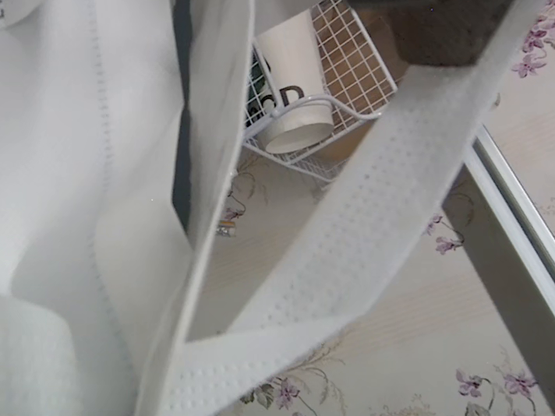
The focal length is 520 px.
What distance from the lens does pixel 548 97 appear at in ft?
1.917

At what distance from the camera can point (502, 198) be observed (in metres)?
0.526

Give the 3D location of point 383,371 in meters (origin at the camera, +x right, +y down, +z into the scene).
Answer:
(0.089, 0.141, 0.559)

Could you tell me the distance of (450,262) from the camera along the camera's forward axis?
57.1 centimetres

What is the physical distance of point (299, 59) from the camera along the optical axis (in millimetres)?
452

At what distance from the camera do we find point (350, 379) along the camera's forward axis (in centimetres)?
56.2

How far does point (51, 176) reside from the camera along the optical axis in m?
0.117

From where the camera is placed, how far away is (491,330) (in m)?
0.550

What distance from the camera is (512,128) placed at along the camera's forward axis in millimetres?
586

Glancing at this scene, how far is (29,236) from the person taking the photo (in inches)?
4.46
